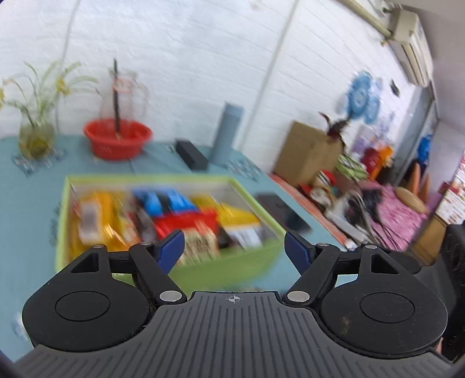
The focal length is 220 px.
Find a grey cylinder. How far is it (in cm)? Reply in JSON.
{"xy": [221, 150], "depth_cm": 62.4}
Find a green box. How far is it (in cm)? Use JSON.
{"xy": [238, 265], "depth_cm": 24.8}
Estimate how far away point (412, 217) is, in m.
1.24
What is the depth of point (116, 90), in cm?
42.3
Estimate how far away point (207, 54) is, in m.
0.57
